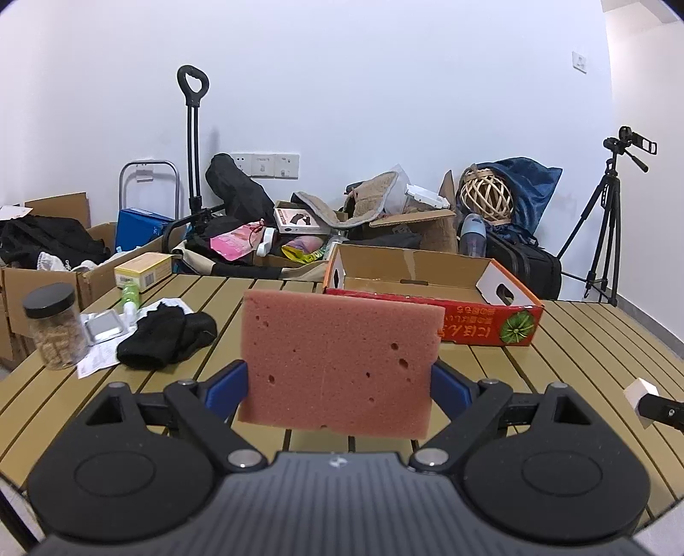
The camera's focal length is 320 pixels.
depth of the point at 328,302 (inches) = 6
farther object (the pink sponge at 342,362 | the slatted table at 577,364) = slatted table
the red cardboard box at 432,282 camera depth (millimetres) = 646
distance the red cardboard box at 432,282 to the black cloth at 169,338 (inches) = 20
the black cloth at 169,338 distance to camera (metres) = 0.35
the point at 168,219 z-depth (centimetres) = 107
